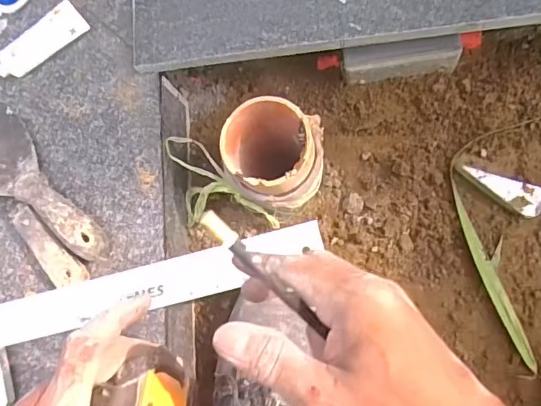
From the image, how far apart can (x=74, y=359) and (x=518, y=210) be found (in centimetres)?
44.6

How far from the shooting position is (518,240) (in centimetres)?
52.4

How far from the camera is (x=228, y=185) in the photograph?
51.4 centimetres

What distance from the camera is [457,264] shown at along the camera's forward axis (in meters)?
0.522

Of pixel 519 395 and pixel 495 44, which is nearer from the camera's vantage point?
pixel 519 395

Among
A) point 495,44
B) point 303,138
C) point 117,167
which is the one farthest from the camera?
point 495,44

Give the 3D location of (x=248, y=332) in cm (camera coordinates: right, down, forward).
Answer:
(-1.0, 6.1, 23.5)

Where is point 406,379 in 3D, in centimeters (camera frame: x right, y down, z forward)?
(5.5, 7.2, 20.6)

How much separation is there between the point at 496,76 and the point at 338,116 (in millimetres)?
172

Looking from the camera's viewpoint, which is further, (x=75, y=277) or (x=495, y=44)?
(x=495, y=44)

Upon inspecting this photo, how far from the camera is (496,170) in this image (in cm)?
54.5

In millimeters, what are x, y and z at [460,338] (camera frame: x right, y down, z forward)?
(194, 138, 514)

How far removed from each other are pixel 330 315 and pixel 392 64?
14.52 inches

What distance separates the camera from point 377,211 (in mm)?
531

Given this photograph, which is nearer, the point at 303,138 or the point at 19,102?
the point at 303,138

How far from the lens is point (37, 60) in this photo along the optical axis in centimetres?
52.2

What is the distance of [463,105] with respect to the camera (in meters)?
0.540

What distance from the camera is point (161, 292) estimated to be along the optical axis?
0.460 meters

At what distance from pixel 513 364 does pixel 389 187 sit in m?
0.212

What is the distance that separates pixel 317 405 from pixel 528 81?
18.17 inches

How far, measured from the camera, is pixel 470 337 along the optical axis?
0.511 m

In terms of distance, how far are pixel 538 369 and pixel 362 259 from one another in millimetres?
195

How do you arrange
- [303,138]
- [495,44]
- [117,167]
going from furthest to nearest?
[495,44], [117,167], [303,138]
